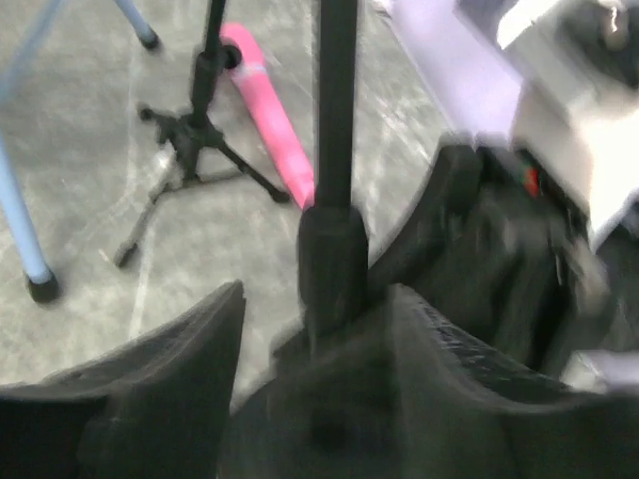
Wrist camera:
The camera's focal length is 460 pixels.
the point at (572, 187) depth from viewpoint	5 in.
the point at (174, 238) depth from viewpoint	16 in.
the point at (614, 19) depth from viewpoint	4 in.
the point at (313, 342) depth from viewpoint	7 in.
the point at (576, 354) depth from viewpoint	6 in.
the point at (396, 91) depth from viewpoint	24 in.
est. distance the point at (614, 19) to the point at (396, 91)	21 in.
